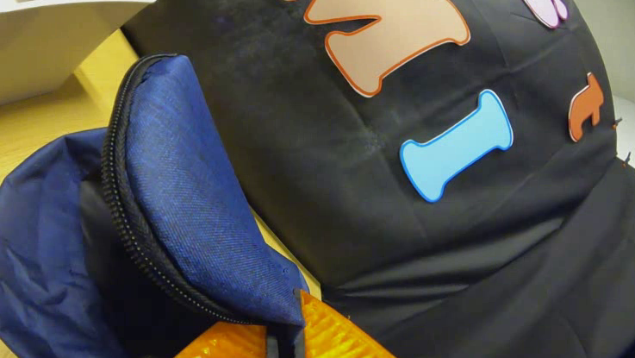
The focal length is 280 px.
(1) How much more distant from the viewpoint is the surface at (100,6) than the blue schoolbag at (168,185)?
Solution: About 57 mm
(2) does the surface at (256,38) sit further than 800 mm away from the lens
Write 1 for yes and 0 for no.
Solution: 0
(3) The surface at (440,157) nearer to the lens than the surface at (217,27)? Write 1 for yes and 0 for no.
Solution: 0
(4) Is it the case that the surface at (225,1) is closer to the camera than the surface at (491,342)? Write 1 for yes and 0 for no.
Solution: 1
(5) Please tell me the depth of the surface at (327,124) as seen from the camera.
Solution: About 541 mm
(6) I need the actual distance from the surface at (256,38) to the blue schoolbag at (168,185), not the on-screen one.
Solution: About 500 mm
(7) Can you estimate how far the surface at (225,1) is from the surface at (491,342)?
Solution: About 1199 mm
